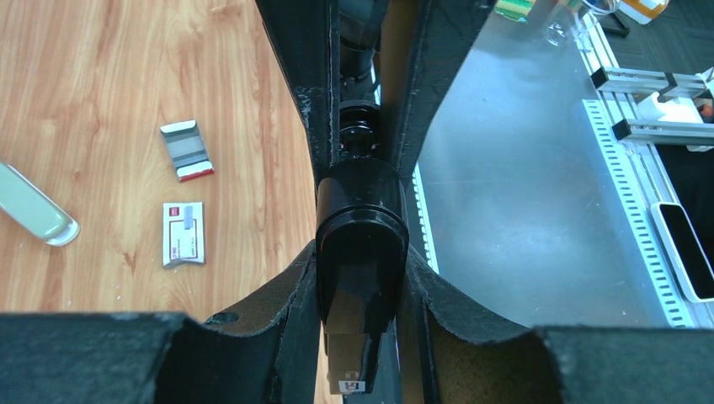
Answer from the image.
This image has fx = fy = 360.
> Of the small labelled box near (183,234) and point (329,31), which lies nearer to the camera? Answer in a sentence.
Of the small labelled box near (183,234) and point (329,31), the camera is closer to point (329,31).
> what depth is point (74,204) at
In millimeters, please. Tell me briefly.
The camera's distance to point (74,204) comes out to 370mm.
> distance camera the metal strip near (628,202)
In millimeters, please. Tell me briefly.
The depth of the metal strip near (628,202) is 572mm.
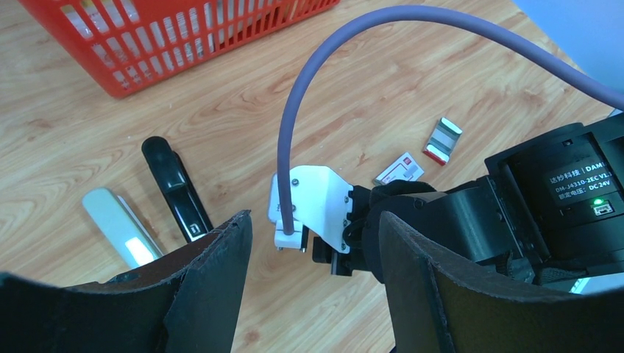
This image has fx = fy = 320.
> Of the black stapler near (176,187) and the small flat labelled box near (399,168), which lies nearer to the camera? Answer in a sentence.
Of the black stapler near (176,187) and the small flat labelled box near (399,168), the camera is closer to the black stapler.
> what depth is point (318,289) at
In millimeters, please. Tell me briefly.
The camera's distance to point (318,289) comes out to 377mm.
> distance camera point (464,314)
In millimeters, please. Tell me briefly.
The depth of point (464,314) is 64mm.
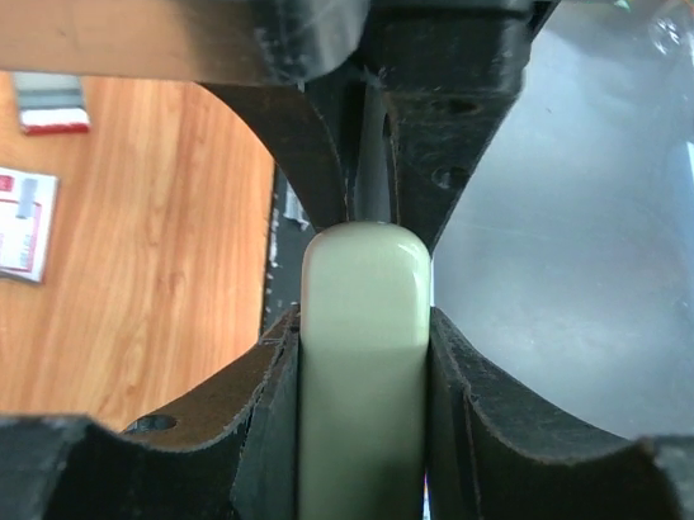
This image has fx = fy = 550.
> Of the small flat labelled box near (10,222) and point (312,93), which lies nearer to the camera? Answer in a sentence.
Of the small flat labelled box near (10,222) and point (312,93), the camera is closer to point (312,93).
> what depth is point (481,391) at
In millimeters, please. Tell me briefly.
The camera's distance to point (481,391) comes out to 89mm.
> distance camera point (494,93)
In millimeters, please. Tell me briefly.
The depth of point (494,93) is 87mm.
